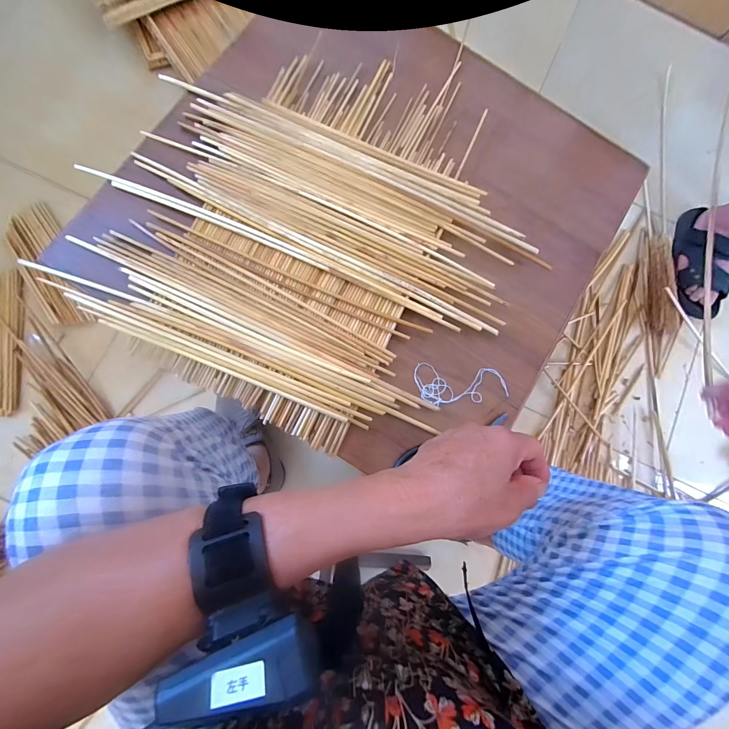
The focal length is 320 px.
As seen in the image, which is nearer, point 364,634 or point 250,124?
point 364,634

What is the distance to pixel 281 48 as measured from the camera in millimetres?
495

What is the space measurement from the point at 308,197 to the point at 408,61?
287 millimetres

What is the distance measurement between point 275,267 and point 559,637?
526mm

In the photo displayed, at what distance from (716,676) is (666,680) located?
0.032 m

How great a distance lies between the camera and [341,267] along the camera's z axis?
0.450 metres

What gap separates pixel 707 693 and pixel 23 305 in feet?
3.600

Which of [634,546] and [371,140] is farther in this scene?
[371,140]

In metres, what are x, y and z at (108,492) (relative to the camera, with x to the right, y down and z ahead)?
(-0.158, 0.079, 0.197)

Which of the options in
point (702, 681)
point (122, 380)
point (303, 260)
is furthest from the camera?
point (122, 380)

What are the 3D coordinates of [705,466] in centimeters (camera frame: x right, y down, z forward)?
(80.2, 24.1, 74.9)

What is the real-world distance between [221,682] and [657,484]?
922 millimetres

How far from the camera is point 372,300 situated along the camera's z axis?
45.2 cm

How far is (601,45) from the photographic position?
86.8 cm

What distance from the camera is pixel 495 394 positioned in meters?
0.459

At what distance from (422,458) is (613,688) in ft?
0.892

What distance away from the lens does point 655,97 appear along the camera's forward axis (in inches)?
34.50

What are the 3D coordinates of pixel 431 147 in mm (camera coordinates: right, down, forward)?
(105, -342, 502)

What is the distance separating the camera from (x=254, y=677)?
0.144 metres

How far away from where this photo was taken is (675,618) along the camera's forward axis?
25.2 centimetres

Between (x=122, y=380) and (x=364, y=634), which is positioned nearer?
(x=364, y=634)

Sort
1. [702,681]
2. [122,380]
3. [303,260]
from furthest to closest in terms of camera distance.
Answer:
[122,380], [303,260], [702,681]

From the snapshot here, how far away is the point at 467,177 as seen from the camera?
1.608ft
